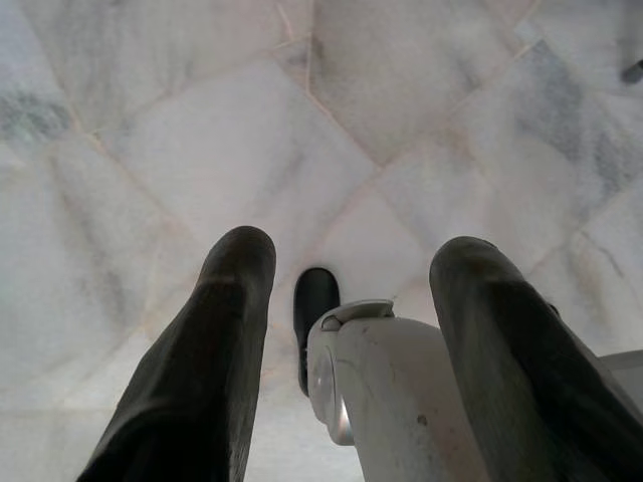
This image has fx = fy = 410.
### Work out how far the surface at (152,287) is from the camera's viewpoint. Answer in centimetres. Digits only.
64

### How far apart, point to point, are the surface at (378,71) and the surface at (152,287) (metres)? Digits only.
0.49

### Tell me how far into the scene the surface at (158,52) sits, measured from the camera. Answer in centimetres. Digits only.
65

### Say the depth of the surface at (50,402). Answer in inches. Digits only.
25

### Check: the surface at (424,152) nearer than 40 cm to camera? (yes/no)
No.

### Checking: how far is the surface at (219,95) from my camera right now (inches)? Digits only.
25

